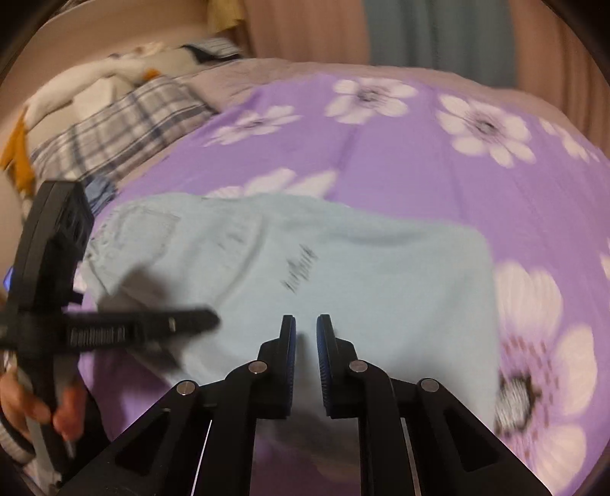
the spot at pixel (373, 114) depth estimate	418 millimeters
d_depth(the spot at pixel (179, 233), the spot at pixel (270, 289))	74 millimeters
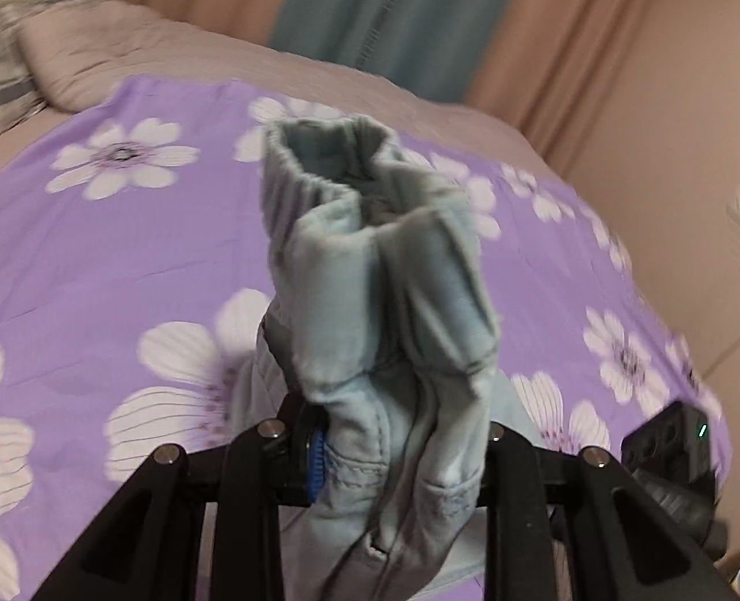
the spot at pixel (613, 162) depth estimate	1250 millimeters
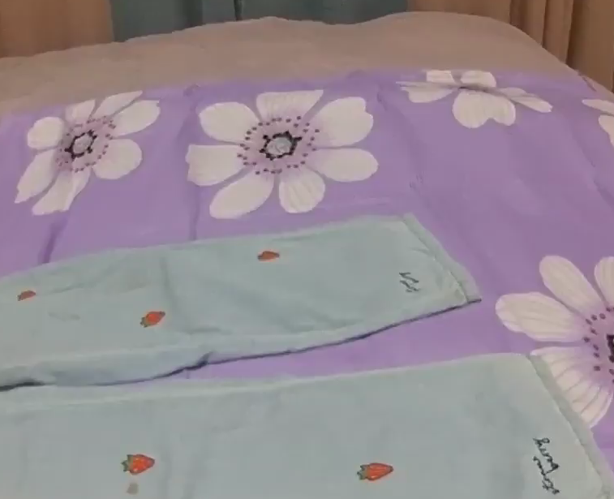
the spot at pixel (208, 419) depth estimate	302 millimeters
